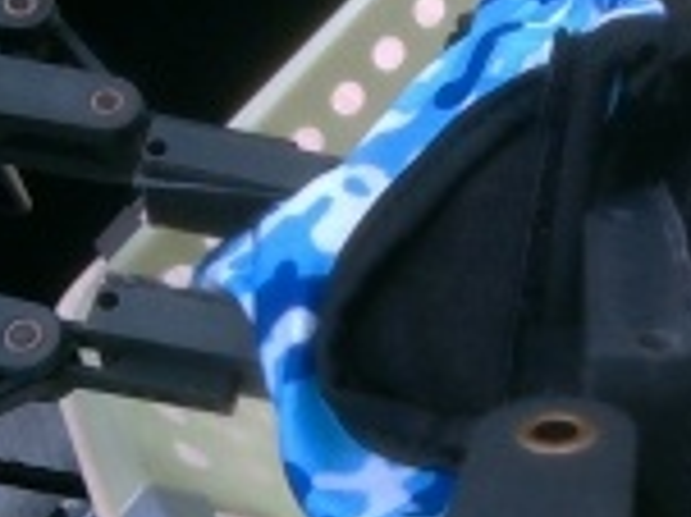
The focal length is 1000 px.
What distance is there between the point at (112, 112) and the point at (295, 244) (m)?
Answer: My estimate is 0.055 meters.
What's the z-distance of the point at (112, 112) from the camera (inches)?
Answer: The depth is 6.7 inches.
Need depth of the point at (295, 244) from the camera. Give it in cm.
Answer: Estimated at 13.0 centimeters.
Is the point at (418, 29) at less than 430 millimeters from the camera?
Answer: yes
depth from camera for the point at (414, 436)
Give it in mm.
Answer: Depth: 104 millimeters.
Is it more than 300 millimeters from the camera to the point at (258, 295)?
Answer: no
